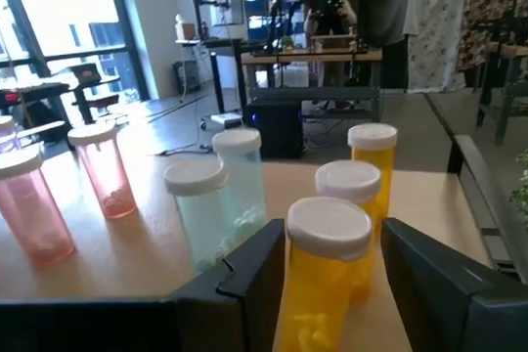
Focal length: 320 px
For the bottle at (x=92, y=137) and the white cap at (x=329, y=224) to be equally far from the camera by moving only the white cap at (x=329, y=224), should the white cap at (x=329, y=224) go away from the camera or toward the camera? away from the camera
Which way should I push the white cap at (x=329, y=224) to get it farther from the bottle at (x=92, y=137): left or right, from the camera's view? right
From the camera's view, can you rule out the bottle at (x=92, y=137) being to the left of the white cap at (x=329, y=224)? no
Going from the top of the image toward the bottom, which do you get to later: the white cap at (x=329, y=224) or the bottle at (x=92, y=137)? the white cap
